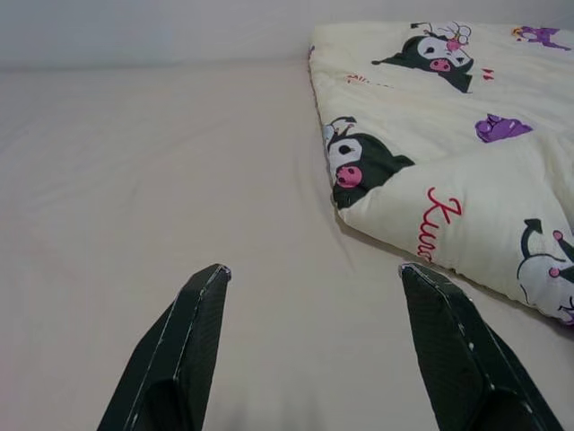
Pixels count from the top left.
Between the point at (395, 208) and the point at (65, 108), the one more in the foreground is the point at (395, 208).
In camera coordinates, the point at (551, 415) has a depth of 0.065 meters.
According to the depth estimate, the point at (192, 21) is 0.865 meters from the camera.
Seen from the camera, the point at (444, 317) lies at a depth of 0.085 meters.
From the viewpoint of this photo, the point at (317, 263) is 0.506 meters away.
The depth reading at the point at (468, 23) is 0.868 meters.
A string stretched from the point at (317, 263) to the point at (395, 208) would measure 0.128 meters.
